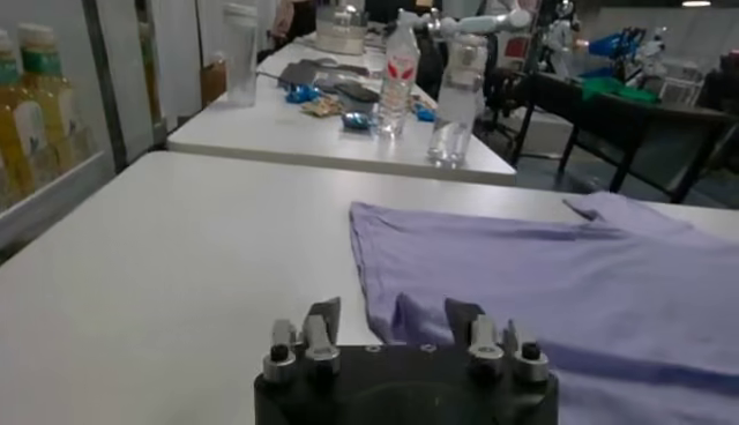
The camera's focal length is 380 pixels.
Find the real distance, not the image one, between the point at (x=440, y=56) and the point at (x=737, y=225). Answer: The distance is about 6.4 feet.
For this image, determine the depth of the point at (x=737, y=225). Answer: 2.0 feet.
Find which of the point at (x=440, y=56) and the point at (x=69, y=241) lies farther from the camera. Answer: Probably the point at (x=440, y=56).
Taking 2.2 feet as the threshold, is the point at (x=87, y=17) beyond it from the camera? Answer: yes
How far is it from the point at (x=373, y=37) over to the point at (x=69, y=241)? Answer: Roughly 10.6 feet.
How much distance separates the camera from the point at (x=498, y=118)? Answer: It's roughly 13.0 feet from the lens.
